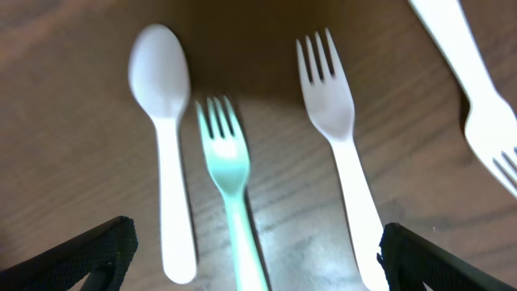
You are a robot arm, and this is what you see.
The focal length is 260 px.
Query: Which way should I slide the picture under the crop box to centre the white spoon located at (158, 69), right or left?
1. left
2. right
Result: 2. right
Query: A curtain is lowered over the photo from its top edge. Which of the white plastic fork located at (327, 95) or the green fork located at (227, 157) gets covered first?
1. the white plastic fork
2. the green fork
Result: 1. the white plastic fork
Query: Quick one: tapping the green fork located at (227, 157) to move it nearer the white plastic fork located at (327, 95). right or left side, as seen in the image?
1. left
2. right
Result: 1. left
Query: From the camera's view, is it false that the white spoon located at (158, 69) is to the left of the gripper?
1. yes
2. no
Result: 2. no
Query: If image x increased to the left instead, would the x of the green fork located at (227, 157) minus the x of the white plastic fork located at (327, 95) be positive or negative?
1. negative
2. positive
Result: 2. positive
